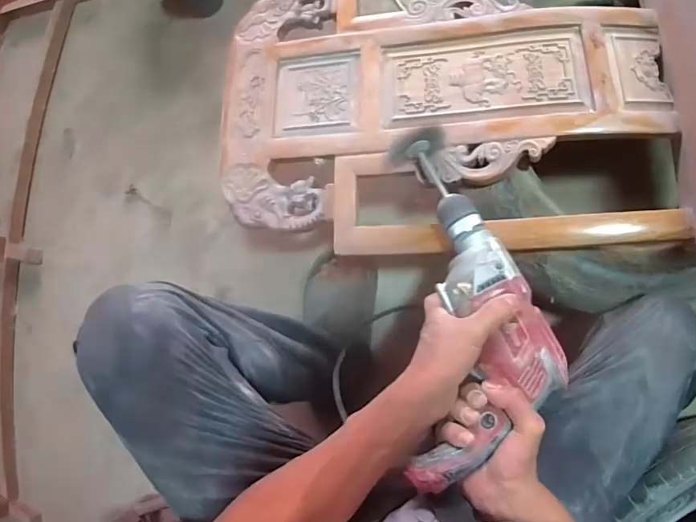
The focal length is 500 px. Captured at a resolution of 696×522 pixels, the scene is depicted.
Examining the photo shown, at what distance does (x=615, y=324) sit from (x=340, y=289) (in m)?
0.401

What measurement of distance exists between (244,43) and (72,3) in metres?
0.651

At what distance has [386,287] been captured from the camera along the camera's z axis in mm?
789

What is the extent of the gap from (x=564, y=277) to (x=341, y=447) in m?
0.341

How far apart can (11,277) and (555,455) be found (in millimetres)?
1088

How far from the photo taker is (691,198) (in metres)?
0.468

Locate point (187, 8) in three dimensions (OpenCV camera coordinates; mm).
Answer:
(-335, -509, 882)

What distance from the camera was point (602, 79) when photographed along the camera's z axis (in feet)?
1.664

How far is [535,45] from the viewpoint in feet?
1.764

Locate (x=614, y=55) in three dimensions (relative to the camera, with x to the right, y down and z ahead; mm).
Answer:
(330, -244, 505)

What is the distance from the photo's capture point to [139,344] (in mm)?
334

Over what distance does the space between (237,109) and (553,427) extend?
1.826 ft

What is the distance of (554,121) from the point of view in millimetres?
519

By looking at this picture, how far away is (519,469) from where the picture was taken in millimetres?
392

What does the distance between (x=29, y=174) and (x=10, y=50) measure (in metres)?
0.388

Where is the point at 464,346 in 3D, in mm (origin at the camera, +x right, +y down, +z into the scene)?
(101, 77, 421)

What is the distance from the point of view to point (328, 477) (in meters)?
0.364

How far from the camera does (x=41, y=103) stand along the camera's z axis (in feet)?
3.119
